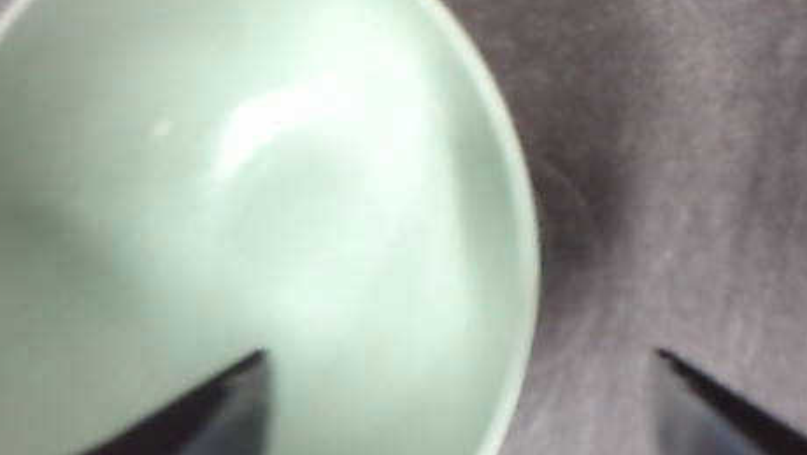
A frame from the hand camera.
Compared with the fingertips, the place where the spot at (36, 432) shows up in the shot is lower.
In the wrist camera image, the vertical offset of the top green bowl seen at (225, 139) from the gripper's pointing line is 2.0 cm up.
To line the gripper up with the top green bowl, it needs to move 5.8 cm left.
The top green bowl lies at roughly 19.3 cm from the camera.
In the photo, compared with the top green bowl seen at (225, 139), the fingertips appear lower.
